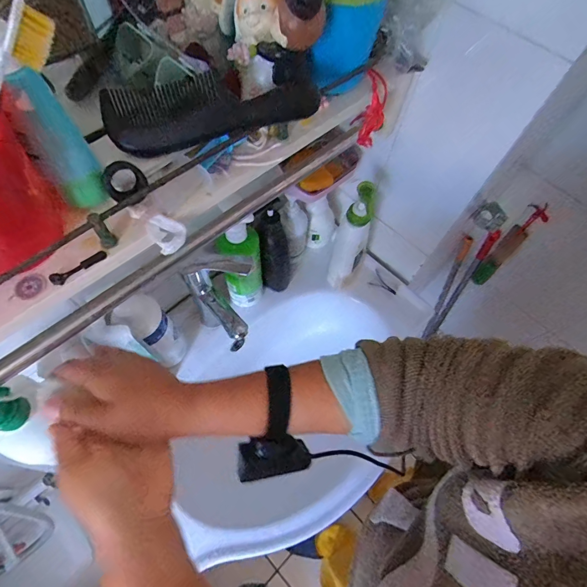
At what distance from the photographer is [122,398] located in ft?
1.037

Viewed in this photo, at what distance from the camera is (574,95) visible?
0.444 meters

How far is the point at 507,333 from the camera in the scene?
1.096 metres

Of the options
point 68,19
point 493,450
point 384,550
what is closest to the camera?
point 493,450

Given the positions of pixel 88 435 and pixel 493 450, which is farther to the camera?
pixel 88 435

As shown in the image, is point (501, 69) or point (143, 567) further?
point (501, 69)

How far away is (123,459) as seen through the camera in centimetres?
30.2

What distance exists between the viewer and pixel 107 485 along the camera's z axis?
276 millimetres

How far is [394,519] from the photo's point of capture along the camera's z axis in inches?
18.71

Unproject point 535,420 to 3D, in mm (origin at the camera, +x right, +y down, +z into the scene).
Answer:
(158, 83, 236)

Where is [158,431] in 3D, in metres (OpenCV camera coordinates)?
(-0.118, 0.121, 0.319)

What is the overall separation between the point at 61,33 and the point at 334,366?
62.6 centimetres

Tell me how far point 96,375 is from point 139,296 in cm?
14.9

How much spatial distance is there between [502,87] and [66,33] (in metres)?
0.607

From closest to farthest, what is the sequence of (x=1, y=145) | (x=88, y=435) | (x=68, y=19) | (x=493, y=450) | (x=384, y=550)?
(x=1, y=145), (x=493, y=450), (x=88, y=435), (x=384, y=550), (x=68, y=19)

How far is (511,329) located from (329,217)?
749 mm

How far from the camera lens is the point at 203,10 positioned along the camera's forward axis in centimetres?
33.7

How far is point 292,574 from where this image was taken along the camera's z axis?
1.217m

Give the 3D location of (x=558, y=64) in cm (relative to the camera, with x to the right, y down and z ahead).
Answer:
(25.2, -21.7, 34.4)

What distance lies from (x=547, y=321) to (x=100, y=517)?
111.8 centimetres

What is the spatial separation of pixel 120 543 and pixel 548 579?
280 millimetres

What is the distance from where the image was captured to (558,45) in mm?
317

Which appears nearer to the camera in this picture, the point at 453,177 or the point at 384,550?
the point at 384,550
